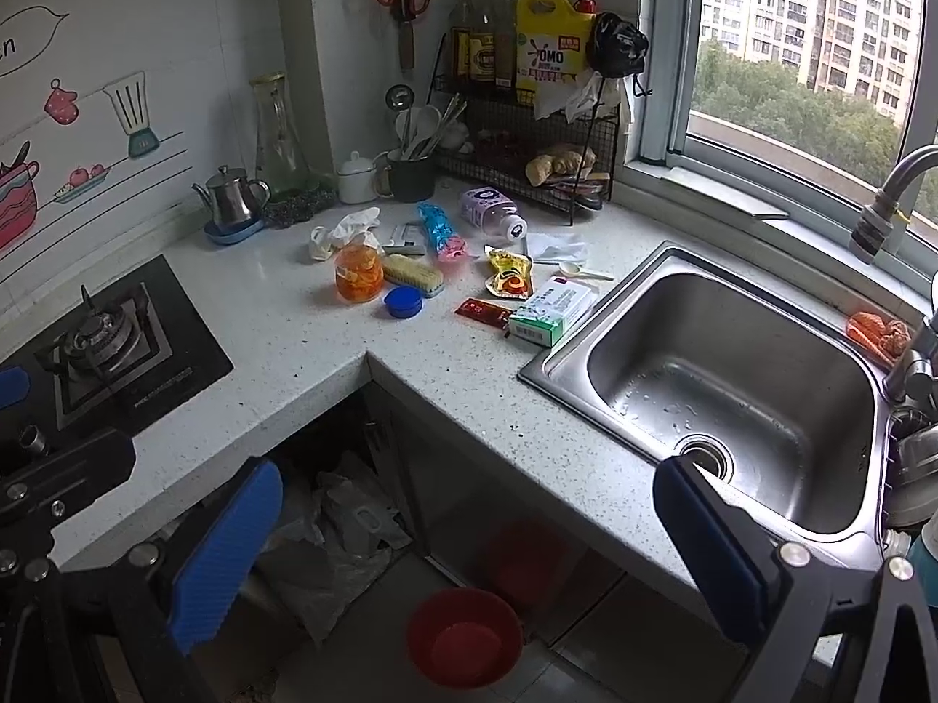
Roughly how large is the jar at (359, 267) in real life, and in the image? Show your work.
Actual size: about 7.6 cm
Edge pixels: (359, 243), (359, 302)
Size in the image = 302 - 243 = 59 px
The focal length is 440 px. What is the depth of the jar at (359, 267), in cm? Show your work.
Depth = focal length * actual size / size in the image = 440 * 7.6 / 59 = 56.7 cm
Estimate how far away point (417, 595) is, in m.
0.969
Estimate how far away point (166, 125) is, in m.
0.618
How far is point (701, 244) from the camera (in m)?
0.676
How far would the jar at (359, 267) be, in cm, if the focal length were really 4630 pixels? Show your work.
Depth = focal length * actual size / size in the image = 4630 * 7.6 / 59 = 596.4 cm
